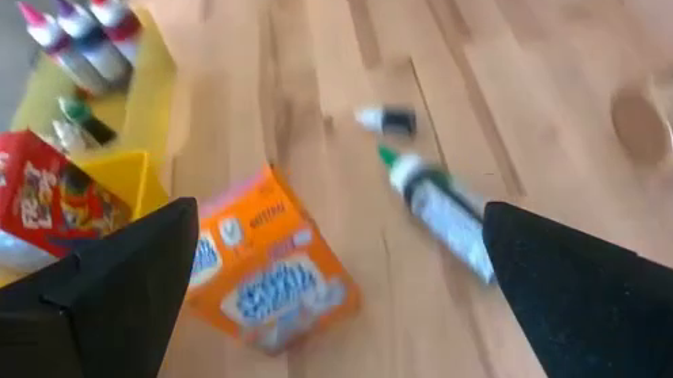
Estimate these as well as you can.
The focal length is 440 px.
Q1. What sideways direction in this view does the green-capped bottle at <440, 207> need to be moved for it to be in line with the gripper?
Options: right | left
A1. left

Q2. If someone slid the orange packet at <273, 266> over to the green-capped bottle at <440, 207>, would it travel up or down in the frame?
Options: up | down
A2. up

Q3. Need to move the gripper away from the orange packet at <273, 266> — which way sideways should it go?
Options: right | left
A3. right

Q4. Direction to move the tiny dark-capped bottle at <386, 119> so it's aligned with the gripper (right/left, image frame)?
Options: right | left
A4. left

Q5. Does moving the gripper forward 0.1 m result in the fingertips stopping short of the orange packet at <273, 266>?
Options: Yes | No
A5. No

